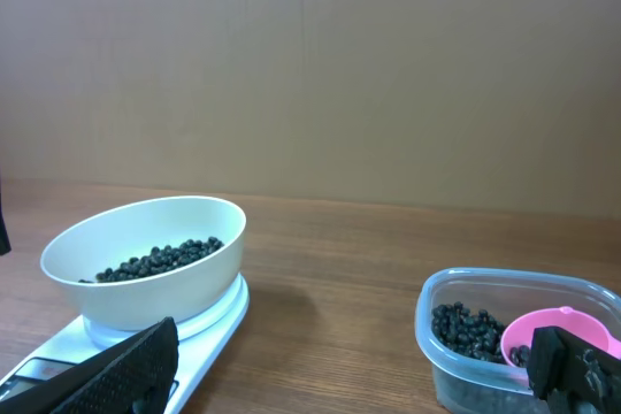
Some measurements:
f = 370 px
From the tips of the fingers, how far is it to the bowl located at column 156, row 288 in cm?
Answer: 24.1 cm
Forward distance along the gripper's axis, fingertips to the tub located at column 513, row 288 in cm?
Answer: 19.3 cm
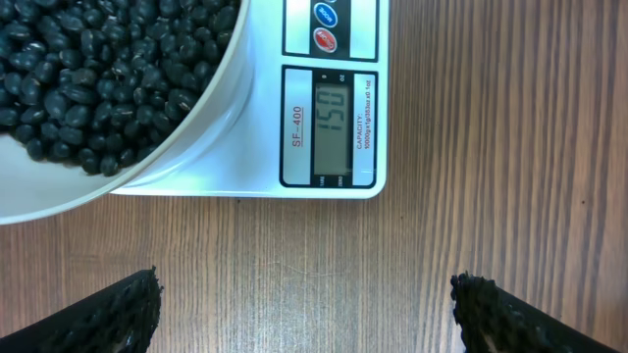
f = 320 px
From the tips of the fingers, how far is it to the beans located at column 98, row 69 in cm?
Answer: 13.5 cm
